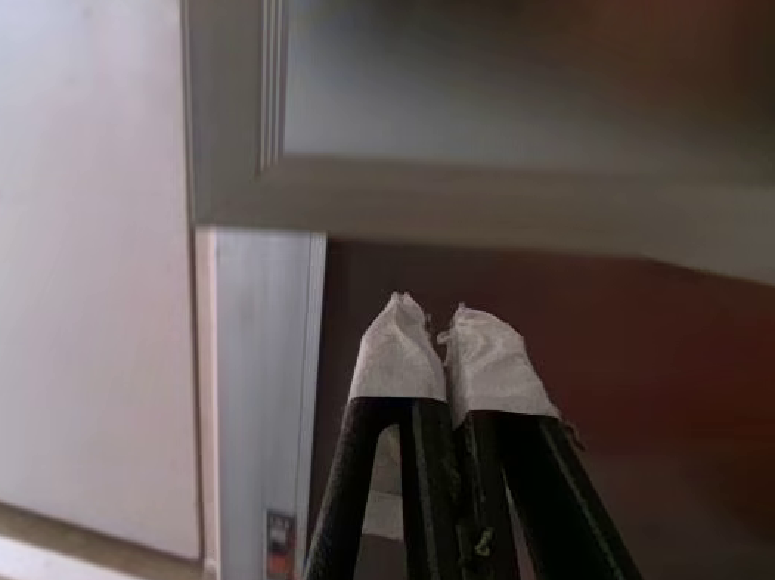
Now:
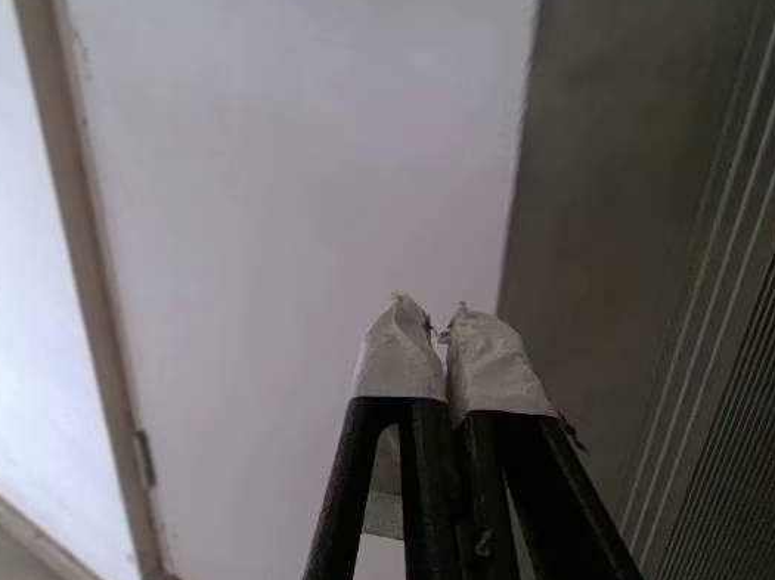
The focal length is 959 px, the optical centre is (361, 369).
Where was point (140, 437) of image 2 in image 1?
out of view
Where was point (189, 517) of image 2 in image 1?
out of view
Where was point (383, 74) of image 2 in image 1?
out of view
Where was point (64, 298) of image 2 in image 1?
out of view
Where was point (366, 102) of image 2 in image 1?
out of view
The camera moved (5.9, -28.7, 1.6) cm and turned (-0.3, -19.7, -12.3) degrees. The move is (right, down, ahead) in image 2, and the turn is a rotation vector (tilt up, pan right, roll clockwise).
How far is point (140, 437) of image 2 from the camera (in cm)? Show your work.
In image 1: out of view, so can't triangulate
Estimated depth ≈ 121.8 cm
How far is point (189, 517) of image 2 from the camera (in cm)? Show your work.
In image 1: out of view, so can't triangulate
Estimated depth ≈ 124.6 cm
